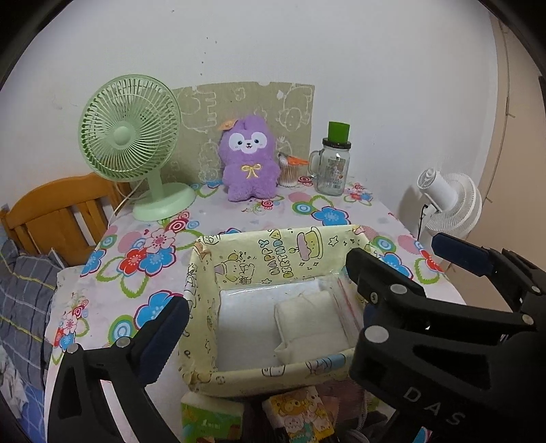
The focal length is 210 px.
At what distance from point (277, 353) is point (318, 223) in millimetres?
290

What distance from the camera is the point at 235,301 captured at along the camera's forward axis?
26.2cm

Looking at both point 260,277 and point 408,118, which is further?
point 408,118

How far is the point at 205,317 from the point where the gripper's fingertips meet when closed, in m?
0.10

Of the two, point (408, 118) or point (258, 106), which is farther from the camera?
point (408, 118)

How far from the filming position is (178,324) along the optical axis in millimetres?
95

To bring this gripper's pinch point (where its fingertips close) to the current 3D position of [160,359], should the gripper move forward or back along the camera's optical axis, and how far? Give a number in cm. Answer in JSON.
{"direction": "back", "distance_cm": 5.9}

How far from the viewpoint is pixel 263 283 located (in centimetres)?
26.9

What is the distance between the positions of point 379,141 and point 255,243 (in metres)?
0.62

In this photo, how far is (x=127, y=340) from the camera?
0.06m

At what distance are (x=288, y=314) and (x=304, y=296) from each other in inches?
1.28

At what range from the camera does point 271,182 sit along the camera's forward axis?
48.2cm

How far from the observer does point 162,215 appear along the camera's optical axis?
425mm

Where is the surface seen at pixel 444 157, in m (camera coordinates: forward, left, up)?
(0.657, -0.752, 0.358)

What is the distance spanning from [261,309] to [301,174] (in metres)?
0.41

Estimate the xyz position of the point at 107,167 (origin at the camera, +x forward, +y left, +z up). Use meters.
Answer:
(0.285, 0.316, 0.134)

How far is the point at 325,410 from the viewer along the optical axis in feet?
0.46

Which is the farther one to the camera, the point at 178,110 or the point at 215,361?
the point at 178,110

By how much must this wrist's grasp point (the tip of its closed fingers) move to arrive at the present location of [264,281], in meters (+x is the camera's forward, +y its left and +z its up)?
(0.138, 0.013, -0.022)

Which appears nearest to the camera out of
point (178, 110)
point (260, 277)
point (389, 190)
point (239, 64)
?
point (260, 277)

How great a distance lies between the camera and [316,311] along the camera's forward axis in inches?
8.91

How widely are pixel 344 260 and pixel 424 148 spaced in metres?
0.72

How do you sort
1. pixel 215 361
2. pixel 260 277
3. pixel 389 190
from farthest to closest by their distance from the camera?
pixel 389 190 → pixel 260 277 → pixel 215 361

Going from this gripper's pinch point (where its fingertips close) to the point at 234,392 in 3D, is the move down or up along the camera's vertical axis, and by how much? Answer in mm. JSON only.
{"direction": "down", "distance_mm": 78}

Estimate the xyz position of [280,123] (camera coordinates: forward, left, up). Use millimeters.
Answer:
(521, -14, 318)

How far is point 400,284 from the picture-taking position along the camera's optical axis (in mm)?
75

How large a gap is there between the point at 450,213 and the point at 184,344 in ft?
2.73
